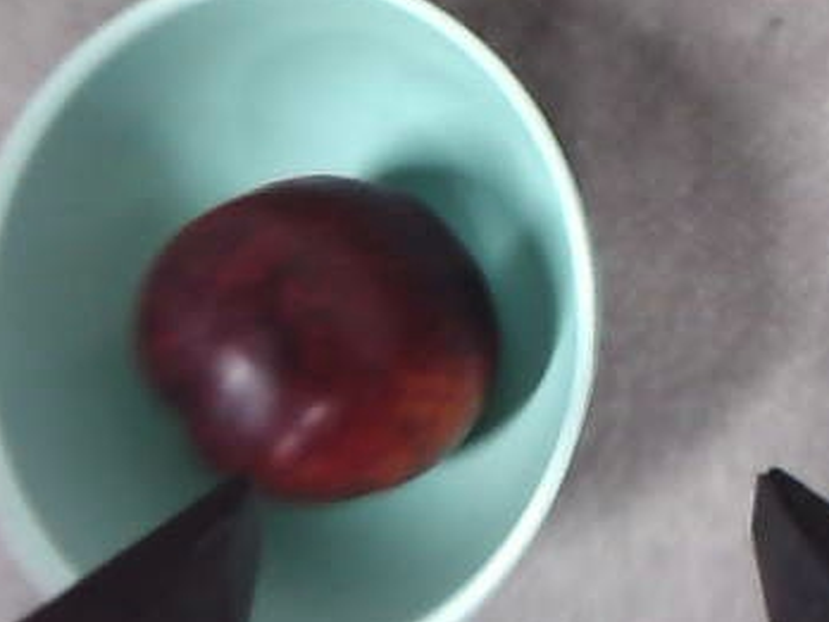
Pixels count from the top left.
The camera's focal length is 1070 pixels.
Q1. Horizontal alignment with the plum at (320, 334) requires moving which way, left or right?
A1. left

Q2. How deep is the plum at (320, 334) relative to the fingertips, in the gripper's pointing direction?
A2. 5.6cm

